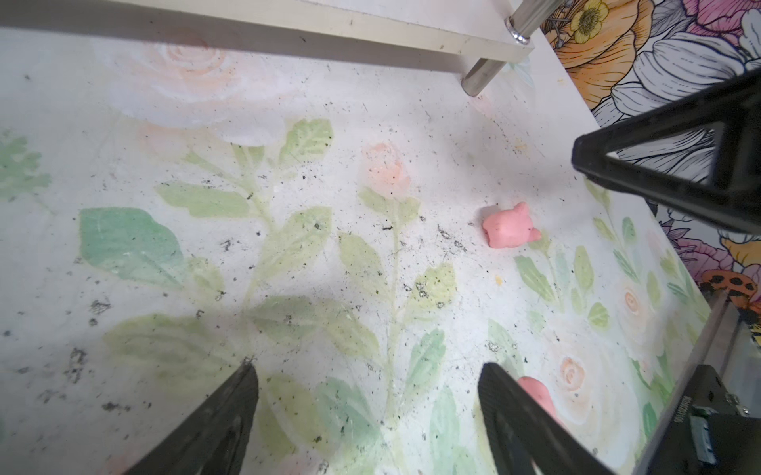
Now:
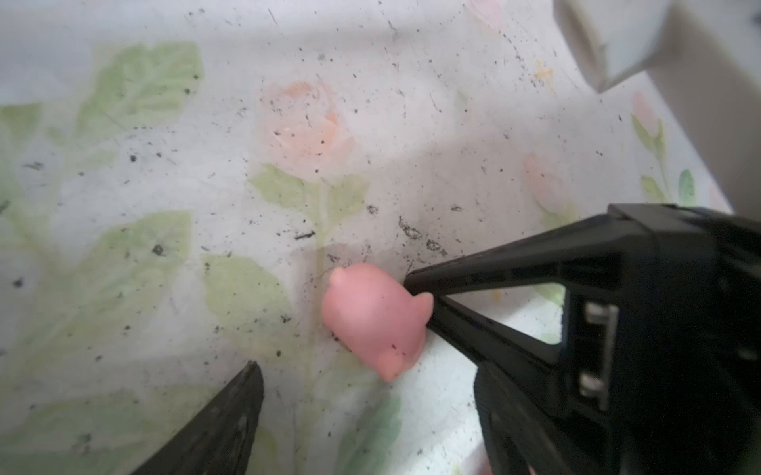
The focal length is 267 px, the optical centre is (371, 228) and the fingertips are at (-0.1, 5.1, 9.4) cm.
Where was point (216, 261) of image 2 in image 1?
[344, 235]
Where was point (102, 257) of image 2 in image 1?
[292, 226]
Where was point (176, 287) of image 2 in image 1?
[325, 246]
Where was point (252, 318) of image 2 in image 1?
[363, 270]
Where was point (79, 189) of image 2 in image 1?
[281, 190]
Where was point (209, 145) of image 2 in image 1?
[338, 174]
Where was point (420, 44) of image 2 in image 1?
[444, 125]
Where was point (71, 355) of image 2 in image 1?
[281, 273]
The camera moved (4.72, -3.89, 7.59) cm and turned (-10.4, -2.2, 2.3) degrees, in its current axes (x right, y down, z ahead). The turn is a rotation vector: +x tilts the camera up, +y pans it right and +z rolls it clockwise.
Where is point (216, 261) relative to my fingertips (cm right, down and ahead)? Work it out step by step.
In image 1: (344, 235)
Lens distortion: small
Corrected for the turn = (344, 235) rotated by (10.4, 2.2, -2.3) degrees = (353, 187)
Disparity in x = 353 − 216 = 137 px
Pixels from centre = 353 − 371 = -18 px
Depth = (focal length × move right − pixels from centre × move ahead) / disparity = (267 × 4.72 − (-18) × 7.59) / 137 = (1260.24 − (-136.62)) / 137 = 1396.86 / 137 = 10.2 cm
Right of the camera = (x − centre x) × depth / focal length = (216 − 371) × 10.2 / 267 = -5.9 cm
Down from the camera = (y − centre y) × depth / focal length = (261 − 228) × 10.2 / 267 = 1.3 cm
From the fingertips = (right, down, depth) − fingertips = (-5.9, 1.3, 10.2) − (-0.1, 5.1, 9.4) = (-5.8, -3.8, 0.8) cm
Would closing now pinch that exact spot? no
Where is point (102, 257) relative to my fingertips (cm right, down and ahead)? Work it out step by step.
In image 1: (292, 226)
Lens distortion: small
Corrected for the turn = (292, 226) rotated by (10.4, 2.2, -2.3) degrees = (301, 180)
Disparity in x = 301 − 102 = 199 px
Pixels from centre = 301 − 371 = -70 px
Depth = (focal length × move right − pixels from centre × move ahead) / disparity = (267 × 4.72 − (-70) × 7.59) / 199 = (1260.24 − (-531.3)) / 199 = 1791.54 / 199 = 9.0 cm
Right of the camera = (x − centre x) × depth / focal length = (102 − 371) × 9.0 / 267 = -9.1 cm
Down from the camera = (y − centre y) × depth / focal length = (257 − 228) × 9.0 / 267 = 1.0 cm
From the fingertips = (right, down, depth) − fingertips = (-9.1, 1.0, 9.0) − (-0.1, 5.1, 9.4) = (-9.0, -4.1, -0.4) cm
Would closing now pinch that exact spot? no
